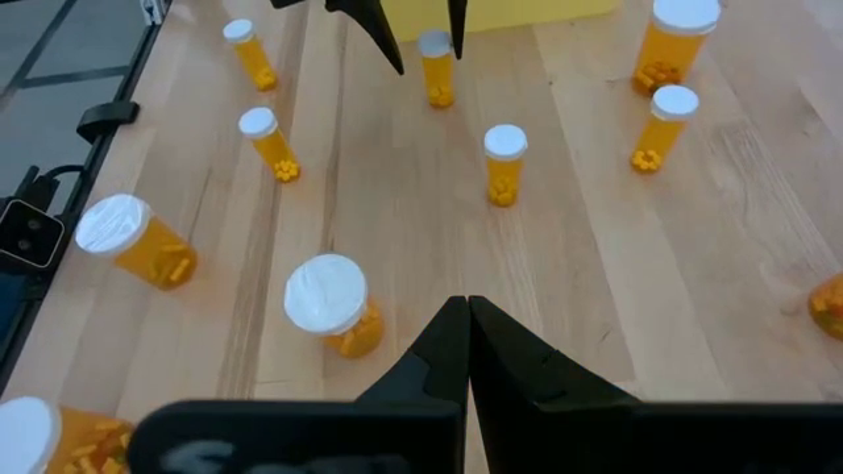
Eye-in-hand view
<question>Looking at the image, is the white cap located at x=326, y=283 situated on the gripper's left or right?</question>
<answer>left</answer>
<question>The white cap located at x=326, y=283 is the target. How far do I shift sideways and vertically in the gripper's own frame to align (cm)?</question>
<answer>6.4 cm to the left, 4.8 cm down</answer>
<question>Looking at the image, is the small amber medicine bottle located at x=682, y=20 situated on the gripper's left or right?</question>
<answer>right</answer>
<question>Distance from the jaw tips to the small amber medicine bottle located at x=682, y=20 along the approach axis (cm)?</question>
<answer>~23.6 cm</answer>
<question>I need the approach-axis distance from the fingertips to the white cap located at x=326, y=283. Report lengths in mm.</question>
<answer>~110 mm</answer>
